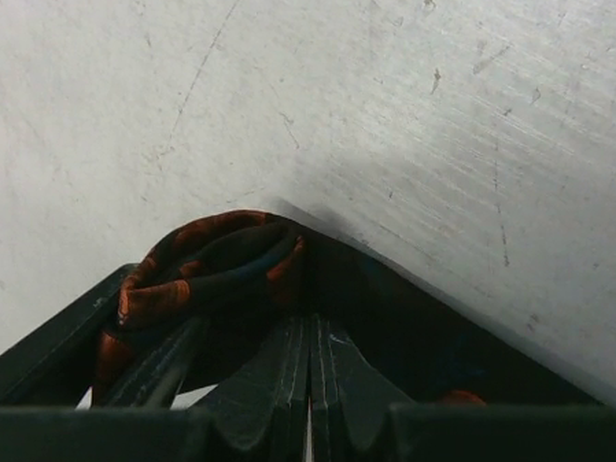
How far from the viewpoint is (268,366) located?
99 mm

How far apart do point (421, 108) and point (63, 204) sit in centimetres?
18.1

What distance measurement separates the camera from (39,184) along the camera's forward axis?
0.253m

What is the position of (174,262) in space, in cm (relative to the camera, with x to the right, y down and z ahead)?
(-3.3, 0.8, 13.3)

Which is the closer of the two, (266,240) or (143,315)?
(143,315)

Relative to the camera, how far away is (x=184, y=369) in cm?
12.1

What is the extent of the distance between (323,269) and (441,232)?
39mm

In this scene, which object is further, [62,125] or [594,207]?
[62,125]

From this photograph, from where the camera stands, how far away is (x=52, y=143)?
23.4 centimetres

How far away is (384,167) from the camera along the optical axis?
0.143 metres

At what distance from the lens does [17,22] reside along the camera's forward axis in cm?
21.8

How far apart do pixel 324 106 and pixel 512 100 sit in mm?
50

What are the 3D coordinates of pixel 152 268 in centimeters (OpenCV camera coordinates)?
(-3.6, 0.9, 12.7)

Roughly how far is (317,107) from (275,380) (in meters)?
0.083

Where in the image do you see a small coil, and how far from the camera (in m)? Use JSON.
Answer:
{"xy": [213, 259], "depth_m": 0.137}

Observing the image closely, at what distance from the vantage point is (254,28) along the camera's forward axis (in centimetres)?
15.2

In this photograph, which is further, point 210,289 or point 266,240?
point 266,240

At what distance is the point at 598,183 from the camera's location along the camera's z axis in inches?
4.50
